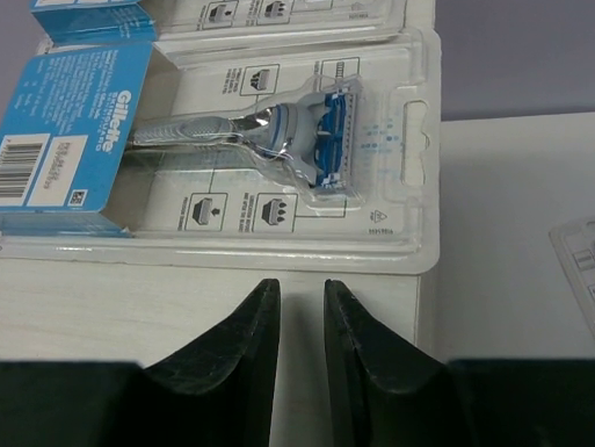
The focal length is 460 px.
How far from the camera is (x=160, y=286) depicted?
170 mm

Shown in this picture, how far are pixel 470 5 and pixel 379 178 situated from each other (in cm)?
32.4

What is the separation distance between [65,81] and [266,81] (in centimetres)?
8.7

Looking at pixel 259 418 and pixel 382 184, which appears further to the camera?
pixel 382 184

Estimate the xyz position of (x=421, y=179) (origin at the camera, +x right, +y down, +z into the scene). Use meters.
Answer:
(0.043, -0.015, 0.156)

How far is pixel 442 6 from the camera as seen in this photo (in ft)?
1.332

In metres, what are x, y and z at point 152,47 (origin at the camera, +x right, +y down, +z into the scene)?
(-0.060, -0.072, 0.188)

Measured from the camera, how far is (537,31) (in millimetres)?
418

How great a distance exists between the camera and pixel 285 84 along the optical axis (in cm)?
18.3

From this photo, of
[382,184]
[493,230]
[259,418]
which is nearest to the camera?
[259,418]

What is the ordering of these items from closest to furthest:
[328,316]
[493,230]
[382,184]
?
[328,316] → [382,184] → [493,230]

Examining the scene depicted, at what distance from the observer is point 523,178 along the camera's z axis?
499 mm

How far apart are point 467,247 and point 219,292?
38.6 cm

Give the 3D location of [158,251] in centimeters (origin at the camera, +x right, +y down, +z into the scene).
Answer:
(-5.3, 1.1, 17.5)

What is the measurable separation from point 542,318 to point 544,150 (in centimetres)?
19.0

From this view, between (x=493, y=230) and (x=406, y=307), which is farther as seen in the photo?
(x=493, y=230)

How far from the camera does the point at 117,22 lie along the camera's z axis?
0.690 ft

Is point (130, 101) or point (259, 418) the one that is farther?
point (130, 101)

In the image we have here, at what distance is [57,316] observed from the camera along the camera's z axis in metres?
0.177

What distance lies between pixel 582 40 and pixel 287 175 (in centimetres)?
40.4

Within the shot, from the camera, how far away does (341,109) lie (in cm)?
16.6

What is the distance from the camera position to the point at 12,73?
0.567m

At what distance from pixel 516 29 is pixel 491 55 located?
0.120 feet
